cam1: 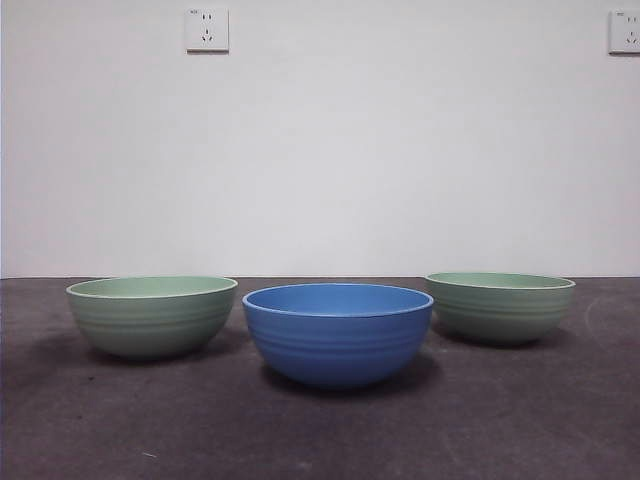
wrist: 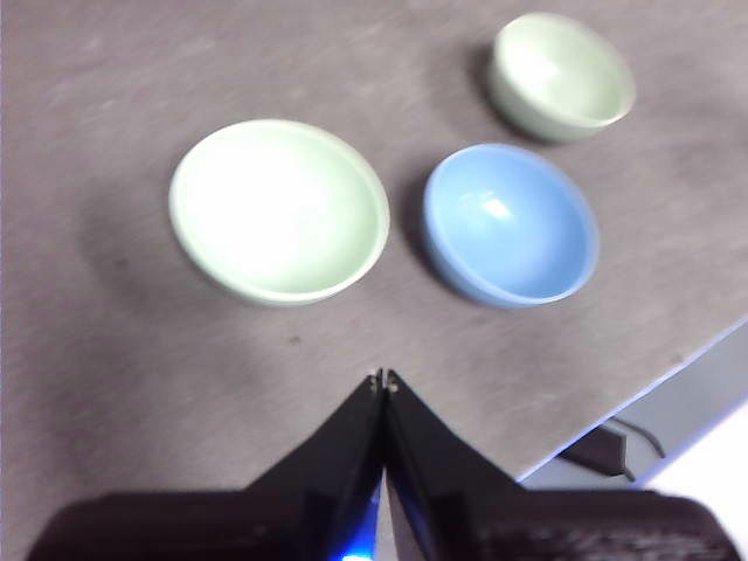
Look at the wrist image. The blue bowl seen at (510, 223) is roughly 14.1 cm across.
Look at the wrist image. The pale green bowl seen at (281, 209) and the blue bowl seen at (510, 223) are 19.2 cm apart.
